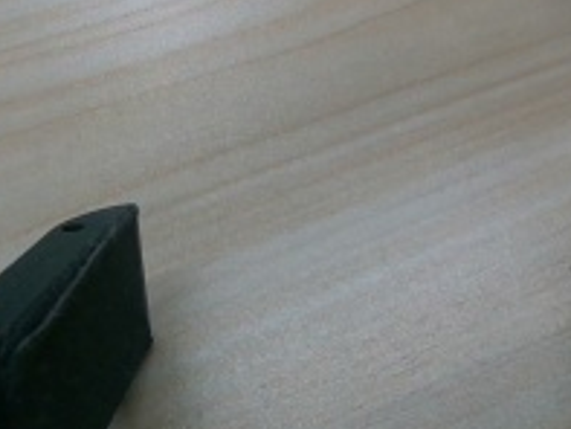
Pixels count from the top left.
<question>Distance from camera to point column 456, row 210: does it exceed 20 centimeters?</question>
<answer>nope</answer>
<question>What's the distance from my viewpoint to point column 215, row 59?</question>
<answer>13.3 centimeters</answer>
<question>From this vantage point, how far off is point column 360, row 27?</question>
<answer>13.4 centimeters</answer>
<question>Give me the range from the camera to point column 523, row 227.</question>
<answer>11.0 centimeters</answer>
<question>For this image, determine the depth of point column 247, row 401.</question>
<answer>10.0 centimeters</answer>
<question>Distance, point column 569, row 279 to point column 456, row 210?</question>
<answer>2.3 centimeters</answer>
